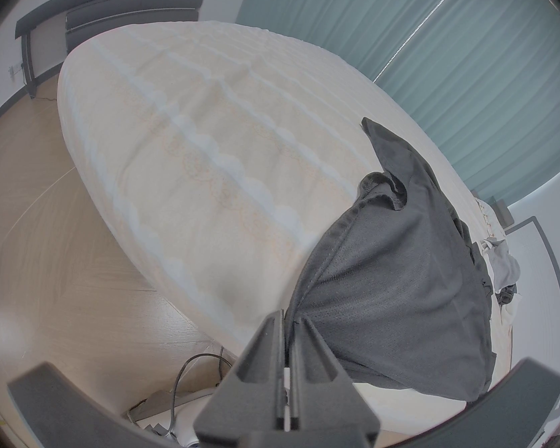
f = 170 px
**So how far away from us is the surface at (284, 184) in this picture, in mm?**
133

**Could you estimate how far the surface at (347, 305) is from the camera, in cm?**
10.3

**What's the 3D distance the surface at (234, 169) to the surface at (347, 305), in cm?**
12.3

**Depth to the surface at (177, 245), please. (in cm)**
9.4

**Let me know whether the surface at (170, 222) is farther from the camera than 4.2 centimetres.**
Yep

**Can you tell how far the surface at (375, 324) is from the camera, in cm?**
10.5

